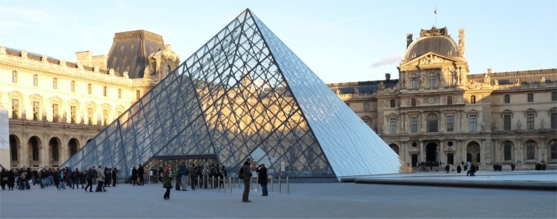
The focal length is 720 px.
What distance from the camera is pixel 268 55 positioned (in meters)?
30.6

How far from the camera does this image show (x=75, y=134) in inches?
2474

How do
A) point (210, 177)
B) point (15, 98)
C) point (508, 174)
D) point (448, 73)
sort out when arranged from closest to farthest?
1. point (210, 177)
2. point (508, 174)
3. point (15, 98)
4. point (448, 73)

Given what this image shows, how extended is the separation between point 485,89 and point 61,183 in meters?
57.7

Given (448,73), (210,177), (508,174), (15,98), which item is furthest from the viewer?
(448,73)

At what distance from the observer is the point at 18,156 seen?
5603cm

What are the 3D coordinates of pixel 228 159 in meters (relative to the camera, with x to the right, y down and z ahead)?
(-1.89, 1.86, 26.92)

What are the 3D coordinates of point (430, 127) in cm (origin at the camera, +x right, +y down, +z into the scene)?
(1674, 203, 7925)

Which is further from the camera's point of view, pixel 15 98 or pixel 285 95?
pixel 15 98

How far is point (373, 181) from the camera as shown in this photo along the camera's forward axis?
78.8 feet

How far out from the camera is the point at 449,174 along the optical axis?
42125mm

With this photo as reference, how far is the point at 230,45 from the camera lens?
3203cm

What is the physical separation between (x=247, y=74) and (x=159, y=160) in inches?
200

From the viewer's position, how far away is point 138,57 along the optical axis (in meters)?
73.7

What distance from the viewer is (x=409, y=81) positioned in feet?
259

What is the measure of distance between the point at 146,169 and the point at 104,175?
13.4 feet

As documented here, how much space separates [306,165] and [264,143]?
2096 millimetres

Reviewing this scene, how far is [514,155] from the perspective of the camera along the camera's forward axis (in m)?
76.1

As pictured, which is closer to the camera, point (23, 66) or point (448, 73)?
point (23, 66)

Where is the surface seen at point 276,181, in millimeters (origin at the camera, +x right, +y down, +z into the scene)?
(-72, 2636, 26359)

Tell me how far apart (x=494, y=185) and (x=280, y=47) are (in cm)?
1548

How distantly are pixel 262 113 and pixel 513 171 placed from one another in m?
28.5

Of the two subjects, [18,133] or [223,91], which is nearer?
[223,91]
